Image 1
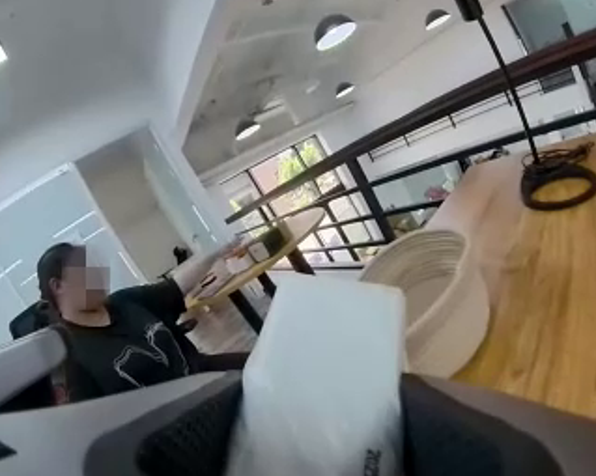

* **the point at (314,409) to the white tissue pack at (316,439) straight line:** 9 millimetres
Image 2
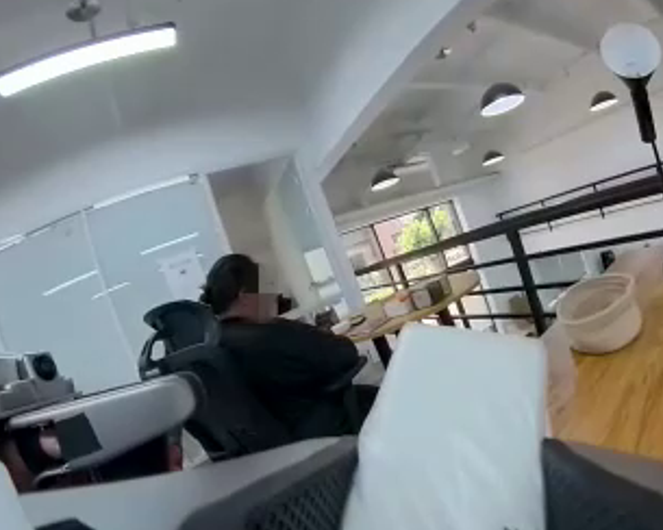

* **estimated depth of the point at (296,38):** 3266 millimetres
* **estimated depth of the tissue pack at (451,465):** 78 millimetres
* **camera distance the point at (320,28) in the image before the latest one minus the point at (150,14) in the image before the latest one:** 638 millimetres
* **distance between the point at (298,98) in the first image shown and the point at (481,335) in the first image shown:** 6648 millimetres
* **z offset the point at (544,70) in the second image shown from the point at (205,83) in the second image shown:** 1321 millimetres
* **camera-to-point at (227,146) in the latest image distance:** 3365 millimetres
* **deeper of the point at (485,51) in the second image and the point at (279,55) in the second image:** the point at (485,51) in the second image
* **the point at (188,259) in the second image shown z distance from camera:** 3180 millimetres
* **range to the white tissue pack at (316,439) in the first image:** 76 millimetres
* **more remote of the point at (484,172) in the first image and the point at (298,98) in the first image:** the point at (298,98) in the first image
